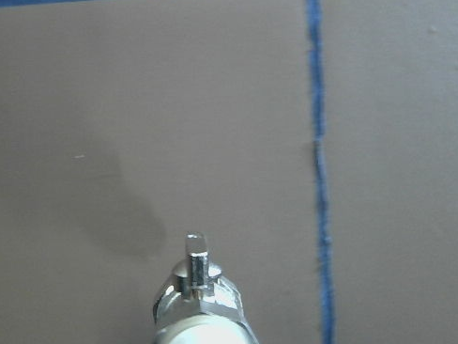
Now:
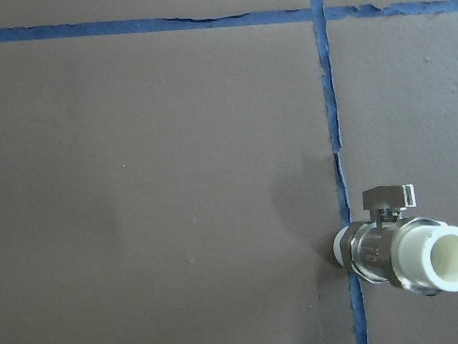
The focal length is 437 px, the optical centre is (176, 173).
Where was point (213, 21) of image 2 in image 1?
out of view
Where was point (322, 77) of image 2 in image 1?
[308, 52]
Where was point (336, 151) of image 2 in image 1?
[316, 138]
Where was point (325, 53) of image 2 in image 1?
[314, 22]
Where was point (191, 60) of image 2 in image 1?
[160, 33]
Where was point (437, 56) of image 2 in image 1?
[445, 26]
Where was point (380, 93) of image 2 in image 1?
[374, 71]
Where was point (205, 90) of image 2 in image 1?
[174, 68]
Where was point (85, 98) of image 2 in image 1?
[40, 78]
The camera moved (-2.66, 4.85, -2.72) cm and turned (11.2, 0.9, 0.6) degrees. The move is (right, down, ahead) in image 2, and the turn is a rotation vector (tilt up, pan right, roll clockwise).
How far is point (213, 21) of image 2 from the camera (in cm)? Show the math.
Same point in image 1: out of view, so can't triangulate
Depth ≈ 32.1 cm
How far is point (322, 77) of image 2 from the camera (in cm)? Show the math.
Same point in image 1: (308, 52)
Lens distortion: small
Without the rotation = (308, 52) rotated by (-11.2, -0.9, -0.6) degrees = (295, 139)
Shift in y = 139 - 77 = 62 px
Pixels from centre = 139 - 173 = -34 px
Depth = (focal length × move down - pixels from centre × move ahead) / shift = (437 × 4.85 - (-34) × (-2.72)) / 62 = (2119.45 - 92.48) / 62 = 2026.97 / 62 = 32.7 cm
